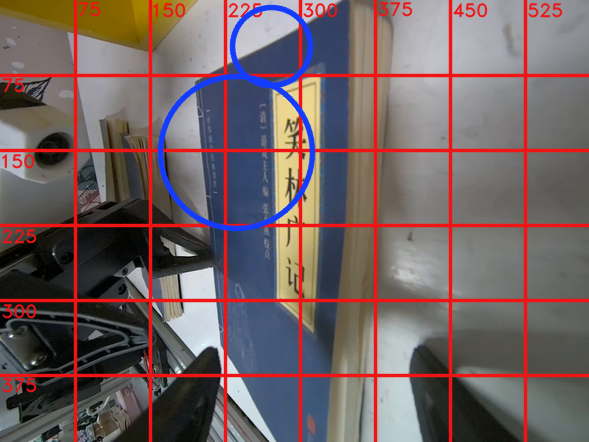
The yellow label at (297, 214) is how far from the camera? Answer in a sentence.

The camera depth at the yellow label at (297, 214) is 10.1 cm.

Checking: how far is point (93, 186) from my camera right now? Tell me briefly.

The depth of point (93, 186) is 65.0 cm.

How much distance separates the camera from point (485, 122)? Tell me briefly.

The camera sees point (485, 122) at a depth of 6.4 cm.

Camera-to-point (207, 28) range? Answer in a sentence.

From the viewpoint of this photo, point (207, 28) is 15.6 cm away.

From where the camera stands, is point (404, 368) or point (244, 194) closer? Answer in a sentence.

Of point (404, 368) and point (244, 194), the one in front from the camera's view is point (404, 368).

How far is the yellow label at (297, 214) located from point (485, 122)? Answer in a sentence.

Between the yellow label at (297, 214) and point (485, 122), the distance is 6.7 cm.

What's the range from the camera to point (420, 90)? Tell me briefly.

The picture puts point (420, 90) at a depth of 7.4 cm.

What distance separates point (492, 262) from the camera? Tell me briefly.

Looking through the camera, point (492, 262) is about 6.9 cm away.

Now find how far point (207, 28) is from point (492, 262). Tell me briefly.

distance from point (492, 262) to point (207, 28) is roughly 18.7 cm

